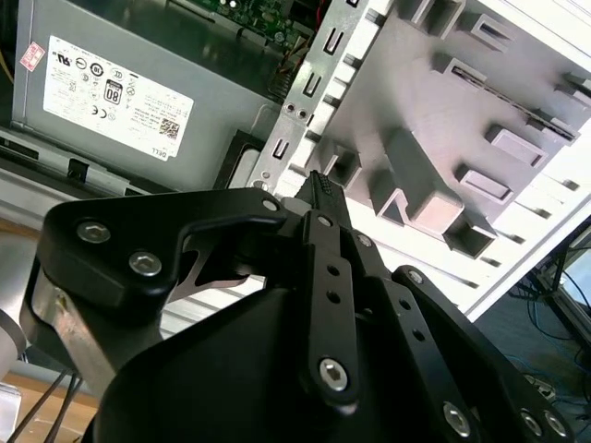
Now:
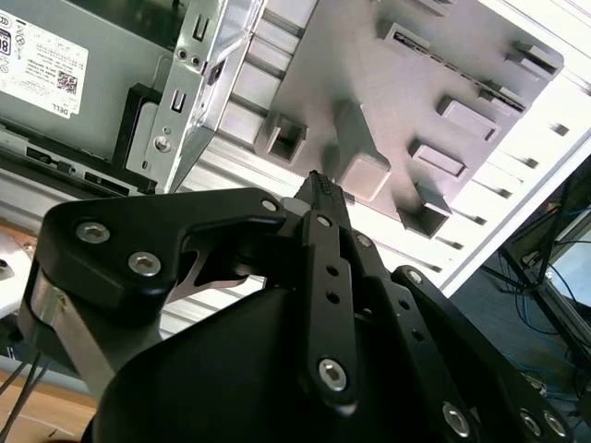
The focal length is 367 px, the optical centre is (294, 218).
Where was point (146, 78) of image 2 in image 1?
[245, 125]
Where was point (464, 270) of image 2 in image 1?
[500, 287]
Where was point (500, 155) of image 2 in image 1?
[543, 178]
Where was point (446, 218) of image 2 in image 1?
[492, 240]
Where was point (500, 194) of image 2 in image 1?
[539, 214]
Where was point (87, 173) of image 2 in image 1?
hidden
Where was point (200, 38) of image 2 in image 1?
[310, 94]
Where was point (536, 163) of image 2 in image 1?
[576, 186]
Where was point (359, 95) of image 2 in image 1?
[409, 123]
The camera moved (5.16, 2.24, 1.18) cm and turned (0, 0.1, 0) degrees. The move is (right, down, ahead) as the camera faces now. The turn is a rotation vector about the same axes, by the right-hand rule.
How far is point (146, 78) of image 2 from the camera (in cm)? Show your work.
Same point in image 1: (245, 125)
Lens distortion: small
Without the rotation = (245, 125) rotated by (0, -0.1, 0) degrees = (244, 125)
Parallax in x = 244 − 146 = 98 px
Pixels from centre = 244 − 294 = -50 px
Depth = (focal length × move right − pixels from centre × move ahead) / parallax = (367 × 5.16 − (-50) × 1.18) / 98 = (1893.72 − (-59)) / 98 = 1952.72 / 98 = 19.9 cm
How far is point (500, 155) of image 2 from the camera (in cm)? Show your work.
Same point in image 1: (543, 178)
Lens distortion: small
Without the rotation = (543, 178) rotated by (0, -0.1, 0) degrees = (542, 178)
Parallax in x = 542 − 500 = 42 px
Pixels from centre = 542 − 294 = 248 px
Depth = (focal length × move right − pixels from centre × move ahead) / parallax = (367 × 5.16 − 248 × 1.18) / 42 = (1893.72 − 292.64) / 42 = 1601.08 / 42 = 38.1 cm
